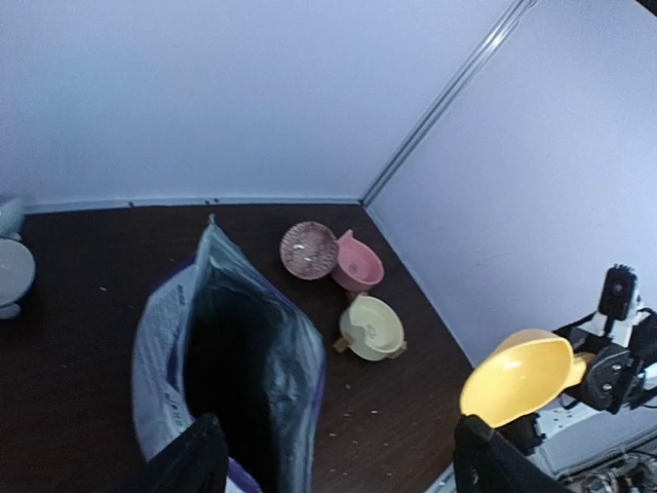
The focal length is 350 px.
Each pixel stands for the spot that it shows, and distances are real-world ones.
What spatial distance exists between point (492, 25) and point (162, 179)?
0.878 m

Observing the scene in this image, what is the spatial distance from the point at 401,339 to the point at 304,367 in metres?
0.472

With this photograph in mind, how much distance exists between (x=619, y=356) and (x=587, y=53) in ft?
2.427

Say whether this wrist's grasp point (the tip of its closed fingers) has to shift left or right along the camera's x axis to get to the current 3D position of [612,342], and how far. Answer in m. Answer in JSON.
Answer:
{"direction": "right", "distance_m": 0.275}

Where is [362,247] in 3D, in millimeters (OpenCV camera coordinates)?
(58, -22, 803)

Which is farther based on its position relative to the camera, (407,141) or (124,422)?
(407,141)

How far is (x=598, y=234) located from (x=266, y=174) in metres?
0.782

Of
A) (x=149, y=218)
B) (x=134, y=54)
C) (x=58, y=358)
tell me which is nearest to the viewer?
(x=58, y=358)

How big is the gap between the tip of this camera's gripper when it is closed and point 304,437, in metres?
0.118

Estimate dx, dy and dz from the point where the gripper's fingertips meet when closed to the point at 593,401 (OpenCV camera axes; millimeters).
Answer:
(237, 81, 149)

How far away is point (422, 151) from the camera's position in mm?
939

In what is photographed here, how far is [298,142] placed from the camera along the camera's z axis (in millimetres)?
742

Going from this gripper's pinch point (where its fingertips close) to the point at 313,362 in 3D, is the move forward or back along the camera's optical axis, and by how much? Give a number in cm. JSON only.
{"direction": "forward", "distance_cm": 12.3}

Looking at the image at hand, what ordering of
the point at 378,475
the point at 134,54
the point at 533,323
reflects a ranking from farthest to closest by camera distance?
the point at 533,323
the point at 378,475
the point at 134,54

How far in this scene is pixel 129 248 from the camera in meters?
0.526

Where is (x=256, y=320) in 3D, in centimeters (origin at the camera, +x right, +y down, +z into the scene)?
(-7.0, 5.5, 28.9)

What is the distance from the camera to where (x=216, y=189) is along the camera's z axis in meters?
0.717

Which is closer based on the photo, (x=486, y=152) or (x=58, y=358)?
(x=58, y=358)

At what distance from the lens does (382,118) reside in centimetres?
82.2

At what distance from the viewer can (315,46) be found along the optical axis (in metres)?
0.557

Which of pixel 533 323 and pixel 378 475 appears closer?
pixel 378 475

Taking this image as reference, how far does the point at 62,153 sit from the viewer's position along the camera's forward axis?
16.99 inches

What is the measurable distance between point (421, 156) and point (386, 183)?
14.4 centimetres

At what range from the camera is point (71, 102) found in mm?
382

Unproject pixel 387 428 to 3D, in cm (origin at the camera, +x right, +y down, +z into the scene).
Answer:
(9.0, 31.1, 56.9)

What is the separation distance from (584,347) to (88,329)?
61.6cm

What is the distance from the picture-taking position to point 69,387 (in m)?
0.337
